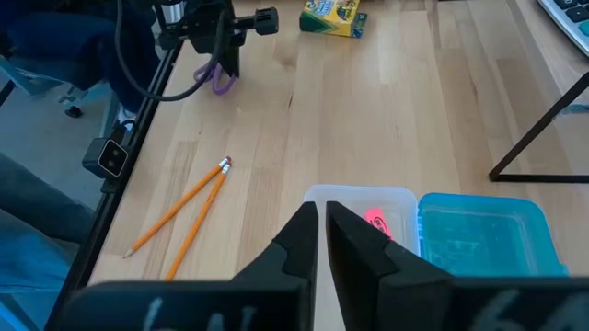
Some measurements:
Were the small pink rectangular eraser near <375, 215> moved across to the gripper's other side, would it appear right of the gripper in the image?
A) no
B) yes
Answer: A
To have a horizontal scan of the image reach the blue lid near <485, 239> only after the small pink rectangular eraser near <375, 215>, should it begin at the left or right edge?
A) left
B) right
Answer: A
